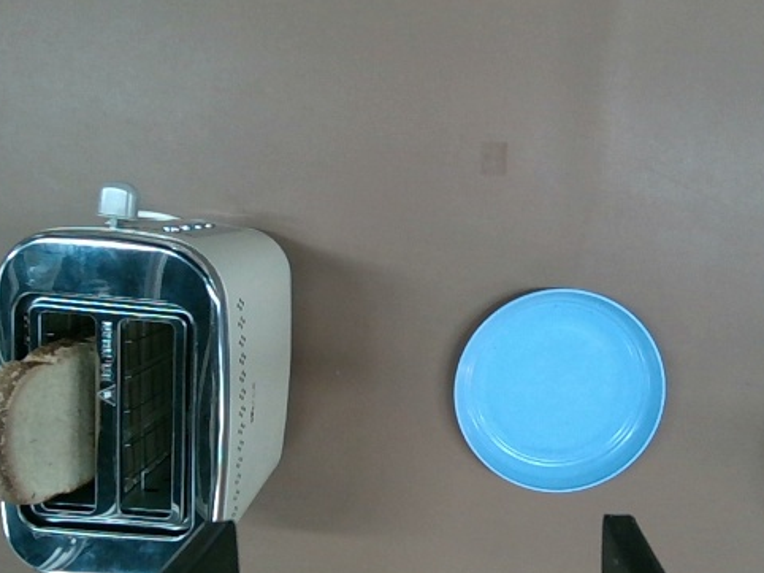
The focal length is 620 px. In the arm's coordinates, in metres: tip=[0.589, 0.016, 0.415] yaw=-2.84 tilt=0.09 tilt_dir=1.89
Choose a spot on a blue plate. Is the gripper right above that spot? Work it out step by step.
Blue plate: pixel (561, 376)
Where the gripper would land: (452, 283)
Offset right in the image ≈ 0.103 m
Offset up in the image ≈ -0.092 m
Image right, in the arm's axes = (cos(yaw), sin(yaw)) = (cos(-2.84), sin(-2.84)) = (-0.955, -0.297)
Image up, in the arm's axes = (-sin(yaw), cos(yaw)) = (0.297, -0.955)
Move = offset right × image right + offset up × image up = 0.103 × (-0.955, -0.297) + (-0.092) × (0.297, -0.955) = (-0.126, 0.057) m
Goal = tip + move = (0.589, 0.016) + (-0.126, 0.057) = (0.463, 0.073) m
Distance to move = √((-0.126)² + 0.057²) = 0.138 m
Lined up (within 0.02 m)? 0.138 ≥ 0.02, so no
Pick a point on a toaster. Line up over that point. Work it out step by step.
Toaster: pixel (181, 305)
Where the gripper would land: (452, 283)
Offset right in the image ≈ -0.173 m
Offset up in the image ≈ 0.017 m, after correcting for the viewing angle (in raw pixels, the point is below the landing spot)
Image right, in the arm's axes = (cos(yaw), sin(yaw)) = (cos(-2.84), sin(-2.84)) = (-0.955, -0.297)
Image up, in the arm's axes = (-sin(yaw), cos(yaw)) = (0.297, -0.955)
Move = offset right × image right + offset up × image up = -0.173 × (-0.955, -0.297) + 0.017 × (0.297, -0.955) = (0.170, 0.035) m
Goal = tip + move = (0.589, 0.016) + (0.170, 0.035) = (0.759, 0.051) m
Distance to move = √(0.170² + 0.035²) = 0.174 m
Lined up before the move (within 0.02 m)? 0.174 ≥ 0.02, so no
